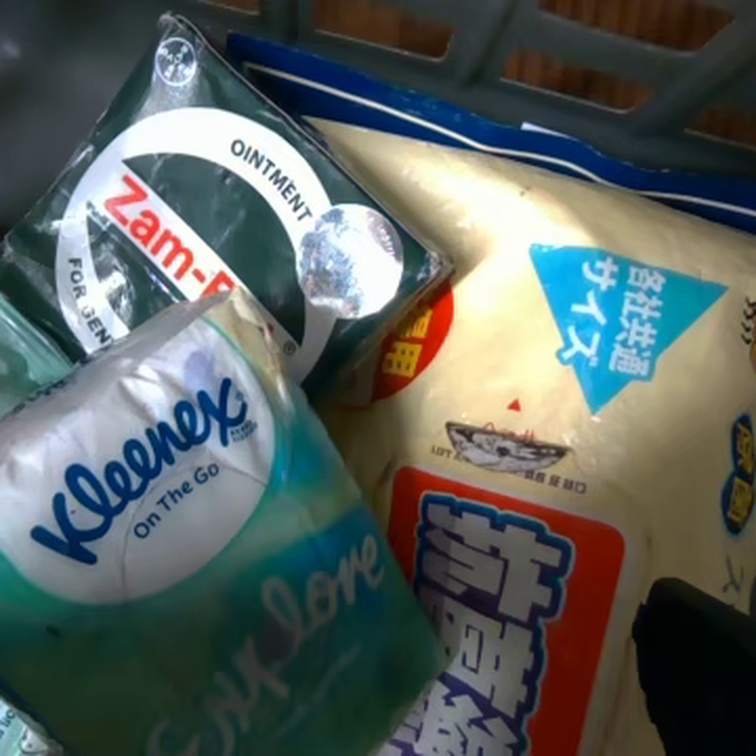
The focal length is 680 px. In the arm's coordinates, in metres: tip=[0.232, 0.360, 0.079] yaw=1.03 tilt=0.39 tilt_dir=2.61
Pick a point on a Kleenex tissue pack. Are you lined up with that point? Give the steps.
Kleenex tissue pack: pixel (141, 563)
Where the gripper would land: (296, 621)
Error right in the image ~ -0.017 m
Error up in the image ~ 0.014 m
Image right, in the arm's axes = (cos(yaw), sin(yaw)) = (cos(1.03), sin(1.03)) = (0.515, 0.857)
Image up, in the arm's axes = (-sin(yaw), cos(yaw)) = (-0.857, 0.515)
Move = error right * image right + error up * image up = -0.017 * (0.515, 0.857) + 0.014 * (-0.857, 0.515) = (-0.021, -0.007) m
Target = tip + move = (0.232, 0.360) + (-0.021, -0.007) = (0.211, 0.353) m
Distance to move = sqrt((-0.021)**2 + (-0.007)**2) = 0.022 m
Lined up (within 0.02 m)? 0.022 >= 0.02, so no
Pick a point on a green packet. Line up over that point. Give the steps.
Green packet: pixel (202, 202)
Where the gripper would land: (296, 621)
Error right in the image ~ -0.016 m
Error up in the image ~ 0.062 m
Image right, in the arm's axes = (cos(yaw), sin(yaw)) = (cos(1.03), sin(1.03)) = (0.515, 0.857)
Image up, in the arm's axes = (-sin(yaw), cos(yaw)) = (-0.857, 0.515)
Move = error right * image right + error up * image up = -0.016 * (0.515, 0.857) + 0.062 * (-0.857, 0.515) = (-0.061, 0.018) m
Target = tip + move = (0.232, 0.360) + (-0.061, 0.018) = (0.171, 0.378) m
Distance to move = sqrt((-0.061)**2 + 0.018**2) = 0.064 m
Already lined up (within 0.02 m)? 0.064 >= 0.02, so no
